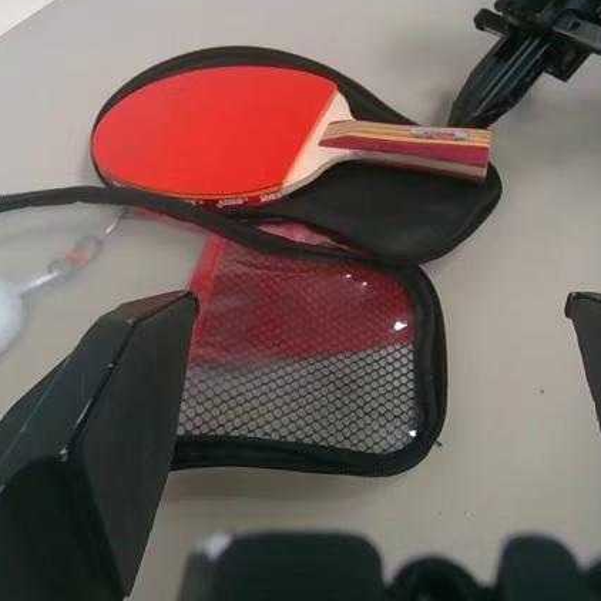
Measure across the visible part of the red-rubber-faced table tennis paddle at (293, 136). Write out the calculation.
True span ~ 24.5 cm
Edge pixels: (93, 136), (489, 136)
Span in pixels = 489 - 93 = 396 px
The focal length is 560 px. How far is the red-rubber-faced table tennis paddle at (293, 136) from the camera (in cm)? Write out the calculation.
Distance = focal length * true span / span in pixels = 560 * 24.5 / 396 = 34.6 cm
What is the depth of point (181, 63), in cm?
41.8
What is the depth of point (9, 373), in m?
0.254
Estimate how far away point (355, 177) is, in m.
0.322
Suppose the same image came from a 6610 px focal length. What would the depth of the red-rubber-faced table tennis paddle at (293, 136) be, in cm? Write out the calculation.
Distance = focal length * true span / span in pixels = 6610 * 24.5 / 396 = 409.0 cm
